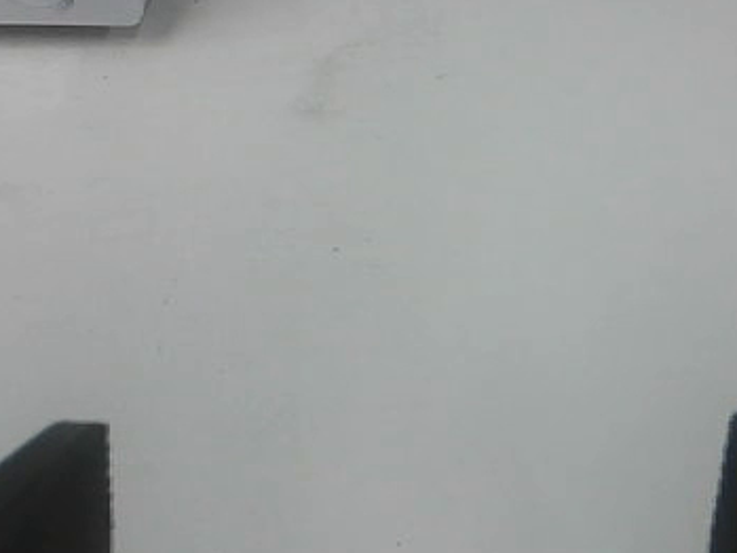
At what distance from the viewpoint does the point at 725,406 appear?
399mm

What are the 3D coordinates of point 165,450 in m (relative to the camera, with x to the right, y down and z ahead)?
(-0.074, 0.063, 0.395)

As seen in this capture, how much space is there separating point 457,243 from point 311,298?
0.067m

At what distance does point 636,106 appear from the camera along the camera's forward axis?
1.637ft

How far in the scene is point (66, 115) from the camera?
500mm

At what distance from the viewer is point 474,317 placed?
0.425 m

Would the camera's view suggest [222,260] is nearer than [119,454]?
No

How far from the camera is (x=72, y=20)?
0.510m

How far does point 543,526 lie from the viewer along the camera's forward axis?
0.372 meters

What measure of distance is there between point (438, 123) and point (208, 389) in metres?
0.171

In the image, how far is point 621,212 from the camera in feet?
1.502

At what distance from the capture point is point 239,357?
417 millimetres

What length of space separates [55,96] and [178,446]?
20.2cm

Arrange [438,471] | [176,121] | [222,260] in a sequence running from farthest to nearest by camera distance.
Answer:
[176,121] → [222,260] → [438,471]

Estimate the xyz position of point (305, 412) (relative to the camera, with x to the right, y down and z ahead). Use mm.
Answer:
(-24, 51, 402)

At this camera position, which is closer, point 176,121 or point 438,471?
point 438,471

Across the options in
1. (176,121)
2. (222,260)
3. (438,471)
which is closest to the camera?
(438,471)

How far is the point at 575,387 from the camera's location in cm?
40.5

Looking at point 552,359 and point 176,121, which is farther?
point 176,121

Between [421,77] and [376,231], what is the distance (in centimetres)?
10.0

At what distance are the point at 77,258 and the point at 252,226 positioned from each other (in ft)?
0.241

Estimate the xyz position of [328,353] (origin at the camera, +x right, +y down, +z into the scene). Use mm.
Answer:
(-16, 30, 418)

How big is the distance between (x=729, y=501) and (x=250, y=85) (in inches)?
16.60
